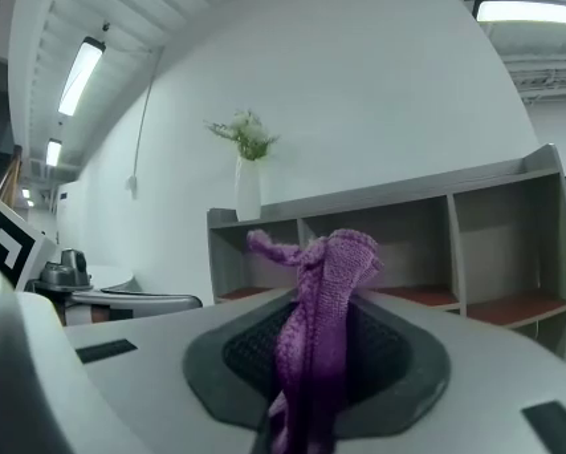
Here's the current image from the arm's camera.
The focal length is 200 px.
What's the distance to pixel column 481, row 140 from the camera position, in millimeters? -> 320mm or so.
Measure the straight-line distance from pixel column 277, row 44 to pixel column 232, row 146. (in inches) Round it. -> About 19in, straight-line.
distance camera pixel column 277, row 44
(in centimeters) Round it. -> Maybe 64cm.
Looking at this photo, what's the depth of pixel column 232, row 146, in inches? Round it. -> Approximately 29in.
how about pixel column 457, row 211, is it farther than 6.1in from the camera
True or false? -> True
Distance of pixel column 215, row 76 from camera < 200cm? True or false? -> True
